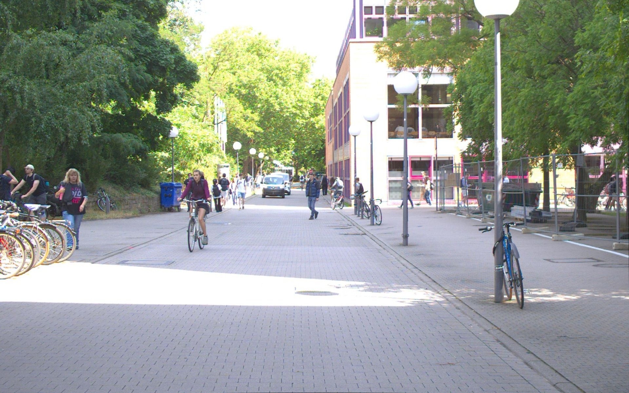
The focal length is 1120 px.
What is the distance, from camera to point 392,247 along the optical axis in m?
26.2

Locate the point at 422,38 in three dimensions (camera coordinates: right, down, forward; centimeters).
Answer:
(481, -667, 4904)

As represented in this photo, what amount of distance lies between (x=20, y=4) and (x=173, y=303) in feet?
73.4

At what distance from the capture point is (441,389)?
8.50m

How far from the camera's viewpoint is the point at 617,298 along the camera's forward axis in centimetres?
1429

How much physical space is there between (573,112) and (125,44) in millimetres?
19013

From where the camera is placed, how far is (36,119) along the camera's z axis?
34251 millimetres

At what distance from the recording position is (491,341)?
10.9 metres

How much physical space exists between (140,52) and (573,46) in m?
20.5

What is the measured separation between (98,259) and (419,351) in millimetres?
11640

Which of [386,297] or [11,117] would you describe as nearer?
[386,297]

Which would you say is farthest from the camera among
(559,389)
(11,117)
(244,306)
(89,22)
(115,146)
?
(115,146)

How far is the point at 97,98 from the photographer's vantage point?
121 feet

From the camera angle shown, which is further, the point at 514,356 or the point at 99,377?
the point at 514,356

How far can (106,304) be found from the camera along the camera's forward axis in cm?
1370

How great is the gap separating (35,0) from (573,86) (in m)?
17.2

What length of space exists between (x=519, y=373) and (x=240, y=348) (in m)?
2.70

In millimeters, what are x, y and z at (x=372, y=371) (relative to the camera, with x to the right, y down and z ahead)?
(493, 1452, 9158)

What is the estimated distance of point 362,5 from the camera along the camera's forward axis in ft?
207

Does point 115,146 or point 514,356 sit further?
point 115,146

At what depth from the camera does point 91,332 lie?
11372 mm

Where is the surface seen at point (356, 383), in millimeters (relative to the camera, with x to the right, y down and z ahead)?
(347, 1485, 8784)

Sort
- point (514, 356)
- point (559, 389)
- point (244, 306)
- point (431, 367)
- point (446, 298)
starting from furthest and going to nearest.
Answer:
point (446, 298)
point (244, 306)
point (514, 356)
point (431, 367)
point (559, 389)
